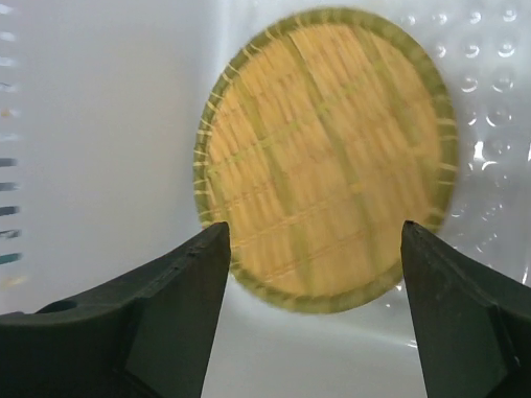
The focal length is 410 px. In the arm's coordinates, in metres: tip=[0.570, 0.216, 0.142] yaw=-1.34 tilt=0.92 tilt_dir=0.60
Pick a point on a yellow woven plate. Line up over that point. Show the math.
Yellow woven plate: pixel (326, 143)
Spot straight below the gripper: (389, 207)
Error right in the picture ≈ -0.041 m
Error up in the picture ≈ 0.037 m
Picture right, in the arm's axes = (cos(yaw), sin(yaw)) = (cos(-1.34), sin(-1.34)) = (0.229, -0.973)
Picture up, in the arm's axes = (-sin(yaw), cos(yaw)) = (0.973, 0.229)
Move = error right × picture right + error up × picture up = -0.041 × (0.229, -0.973) + 0.037 × (0.973, 0.229) = (0.027, 0.048) m
Goal = tip + move = (0.570, 0.216) + (0.027, 0.048) = (0.597, 0.264) m
Length of the move = √(0.027² + 0.048²) = 0.055 m
Lined up before the move (within 0.02 m)? 0.055 ≥ 0.02, so no
